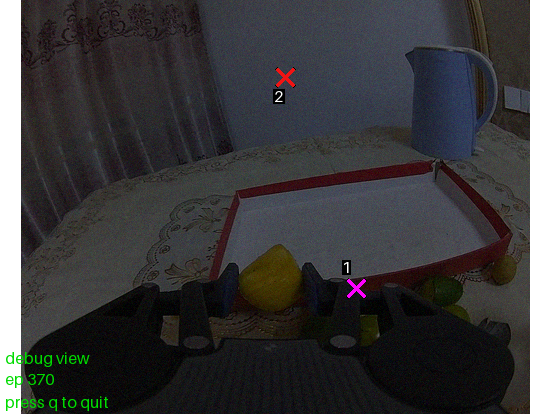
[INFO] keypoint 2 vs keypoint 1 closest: keypoint 1
